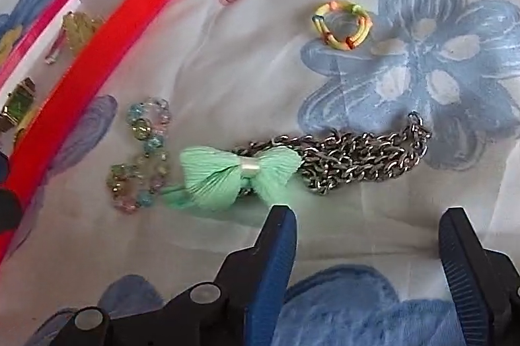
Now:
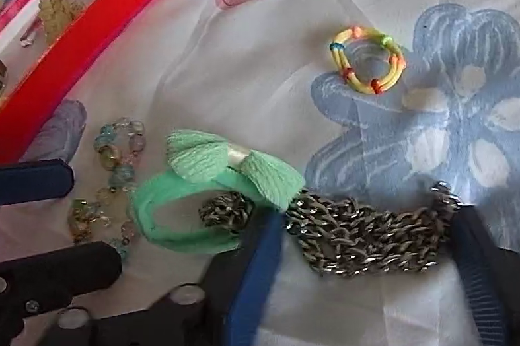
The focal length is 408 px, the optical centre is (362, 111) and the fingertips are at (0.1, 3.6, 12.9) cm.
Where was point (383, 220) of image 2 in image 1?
[362, 139]
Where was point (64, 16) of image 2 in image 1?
[87, 30]
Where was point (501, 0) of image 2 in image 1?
out of view
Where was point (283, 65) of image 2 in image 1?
[278, 39]
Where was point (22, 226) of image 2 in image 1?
[65, 199]
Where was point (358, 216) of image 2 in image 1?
[342, 141]
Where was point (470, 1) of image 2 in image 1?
out of view
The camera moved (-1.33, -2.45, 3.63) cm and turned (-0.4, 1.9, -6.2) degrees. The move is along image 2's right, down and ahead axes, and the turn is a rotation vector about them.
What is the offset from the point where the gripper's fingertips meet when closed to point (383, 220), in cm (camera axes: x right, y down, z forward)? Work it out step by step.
In image 1: (362, 139)
Lens distortion: small
Corrected for the turn = (362, 139) rotated by (0.4, -1.9, 6.2) degrees = (346, 135)
Parallax in y = 135 - 220 = -85 px
Pixels from centre = 135 - 111 = 24 px
Depth = (focal length * move down - pixels from centre * move ahead) / parallax = (408 * (-2.45) - 24 * 3.63) / (-85) = (-999.6 - 87.12) / (-85) = -1086.72 / (-85) = 12.8 cm
Right of the camera = (x - centre x) * depth / focal length = (383 - 362) * 12.8 / 408 = 0.7 cm
Down from the camera = (y - centre y) * depth / focal length = (220 - 111) * 12.8 / 408 = 3.4 cm
From the fingertips = (right, down, depth) - fingertips = (0.7, 3.4, 12.8) - (0.1, 3.6, 12.9) = (0.6, -0.2, -0.1) cm
Between the fingers? yes
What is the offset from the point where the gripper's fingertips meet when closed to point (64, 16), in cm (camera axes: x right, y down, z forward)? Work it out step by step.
In image 1: (87, 30)
Lens distortion: too large to triangulate
Estimated depth ~ 22.0 cm
Right of the camera ~ -20.6 cm
Down from the camera ~ -6.5 cm
From the fingertips = (right, down, depth) - fingertips = (-20.6, -6.5, 22.0) - (0.1, 3.6, 12.9) = (-20.7, -10.1, 9.1) cm
Between the fingers? no
